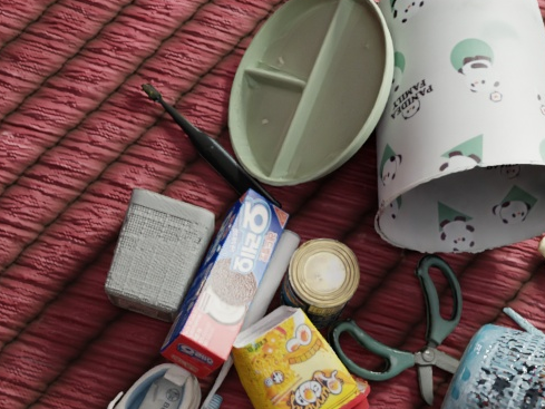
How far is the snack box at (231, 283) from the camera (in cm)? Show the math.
Opposite edges: (265, 197), (186, 370)
Physical span across the line of sight ~ 19.8 cm
Apparent span = sqrt((265 - 186)**2 + (370 - 197)**2) = 190 px
Focal length ~ 1020 px
Distance = focal length * physical span / apparent span = 1020 * 19.8 / 190 = 106.3 cm
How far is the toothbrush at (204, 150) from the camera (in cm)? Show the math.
Opposite edges: (150, 84), (266, 199)
Physical span across the line of sight ~ 18.5 cm
Apparent span = sqrt((266 - 150)**2 + (199 - 84)**2) = 163 px
Distance = focal length * physical span / apparent span = 1020 * 18.5 / 163 = 115.8 cm
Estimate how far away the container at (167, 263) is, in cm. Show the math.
Opposite edges: (177, 199), (141, 314)
Physical span across the line of sight ~ 12.7 cm
Apparent span = sqrt((177 - 141)**2 + (314 - 199)**2) = 121 px
Distance = focal length * physical span / apparent span = 1020 * 12.7 / 121 = 107.1 cm
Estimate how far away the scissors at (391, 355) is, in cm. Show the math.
Opposite edges: (349, 371), (459, 284)
Physical span across the line of sight ~ 15.5 cm
Apparent span = sqrt((459 - 349)**2 + (371 - 284)**2) = 140 px
Distance = focal length * physical span / apparent span = 1020 * 15.5 / 140 = 112.9 cm
